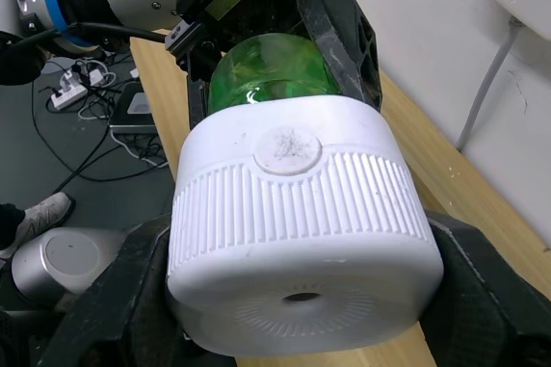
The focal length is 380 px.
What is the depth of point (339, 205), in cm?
6.3
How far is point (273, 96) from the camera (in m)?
0.091
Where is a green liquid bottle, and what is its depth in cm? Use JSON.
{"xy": [266, 65], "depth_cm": 10.5}
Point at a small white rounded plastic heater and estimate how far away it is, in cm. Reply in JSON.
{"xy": [304, 252], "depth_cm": 6.0}
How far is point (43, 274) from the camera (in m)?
0.362
